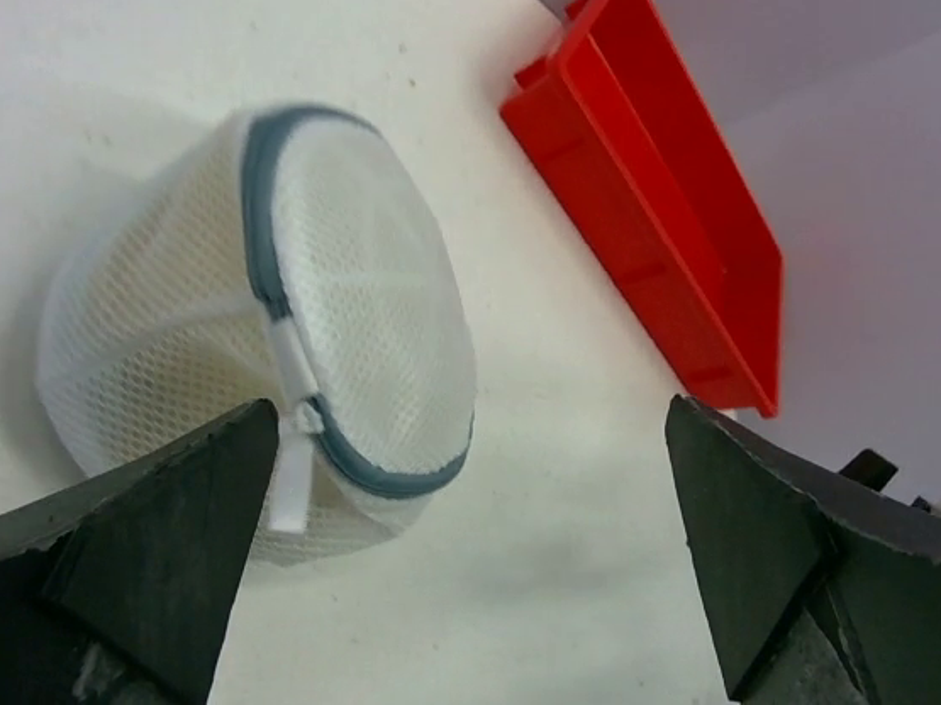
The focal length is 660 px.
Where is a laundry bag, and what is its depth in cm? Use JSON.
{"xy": [275, 268], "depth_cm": 19.6}
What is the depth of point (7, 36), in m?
0.272
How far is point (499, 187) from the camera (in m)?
0.527
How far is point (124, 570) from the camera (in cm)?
8.7
